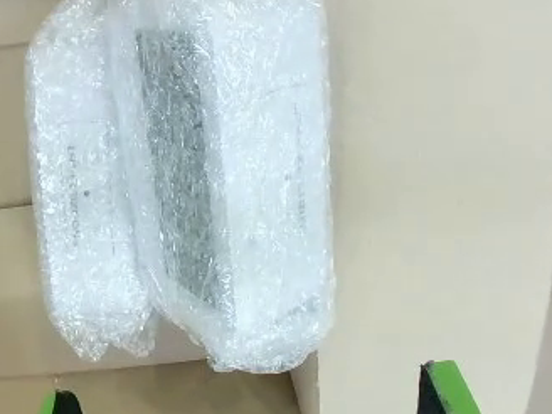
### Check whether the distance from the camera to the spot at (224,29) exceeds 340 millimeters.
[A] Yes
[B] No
B

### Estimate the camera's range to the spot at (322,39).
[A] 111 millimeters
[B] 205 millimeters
B

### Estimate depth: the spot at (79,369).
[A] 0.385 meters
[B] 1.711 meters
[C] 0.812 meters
A

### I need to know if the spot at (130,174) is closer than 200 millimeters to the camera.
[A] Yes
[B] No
B

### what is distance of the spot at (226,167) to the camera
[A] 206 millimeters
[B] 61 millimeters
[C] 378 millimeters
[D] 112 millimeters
A

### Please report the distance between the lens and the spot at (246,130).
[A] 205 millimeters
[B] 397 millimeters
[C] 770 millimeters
A

